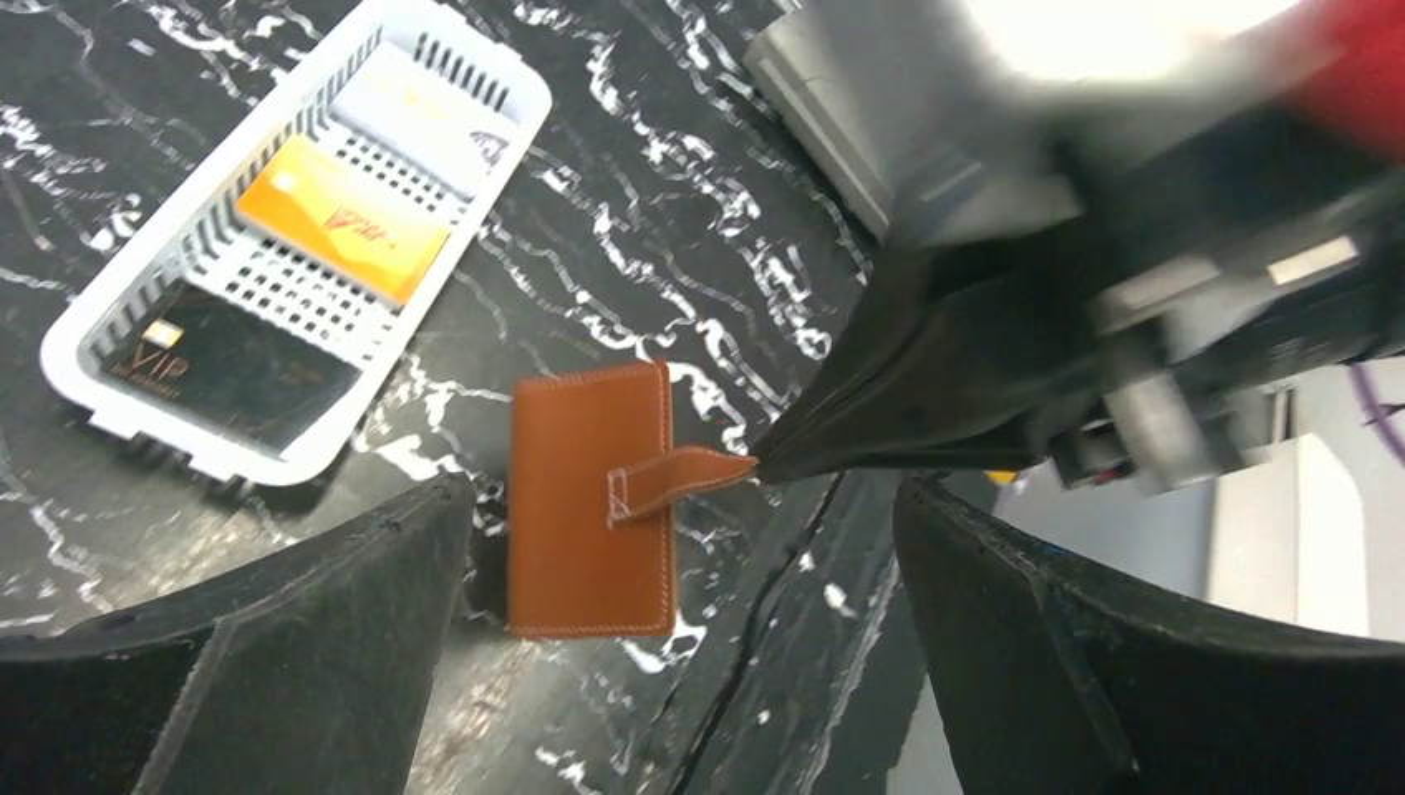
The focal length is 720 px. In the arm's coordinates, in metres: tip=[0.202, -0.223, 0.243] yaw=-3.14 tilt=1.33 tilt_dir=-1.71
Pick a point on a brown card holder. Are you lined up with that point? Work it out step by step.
Brown card holder: pixel (580, 505)
Where the gripper would land, going straight down: (430, 613)
Offset right in the image ~ 0.029 m
Offset up in the image ~ 0.030 m
Image right, in the arm's axes = (cos(yaw), sin(yaw)) = (cos(-3.14), sin(-3.14)) = (-1.000, -0.002)
Image up, in the arm's axes = (-sin(yaw), cos(yaw)) = (0.002, -1.000)
Move = offset right * image right + offset up * image up = 0.029 * (-1.000, -0.002) + 0.030 * (0.002, -1.000) = (-0.029, -0.030) m
Goal = tip + move = (0.202, -0.223) + (-0.029, -0.030) = (0.173, -0.253) m
Distance to move = sqrt((-0.029)**2 + (-0.030)**2) = 0.042 m
Lined up (within 0.02 m)? 0.042 >= 0.02, so no
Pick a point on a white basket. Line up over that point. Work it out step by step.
White basket: pixel (100, 390)
Where the gripper would land, going straight down: (430, 613)
Offset right in the image ~ -0.137 m
Offset up in the image ~ 0.064 m
Image right, in the arm's axes = (cos(yaw), sin(yaw)) = (cos(-3.14), sin(-3.14)) = (-1.000, -0.002)
Image up, in the arm's axes = (-sin(yaw), cos(yaw)) = (0.002, -1.000)
Move = offset right * image right + offset up * image up = -0.137 * (-1.000, -0.002) + 0.064 * (0.002, -1.000) = (0.137, -0.064) m
Goal = tip + move = (0.202, -0.223) + (0.137, -0.064) = (0.339, -0.287) m
Distance to move = sqrt(0.137**2 + (-0.064)**2) = 0.151 m
Already lined up (within 0.02 m)? 0.151 >= 0.02, so no
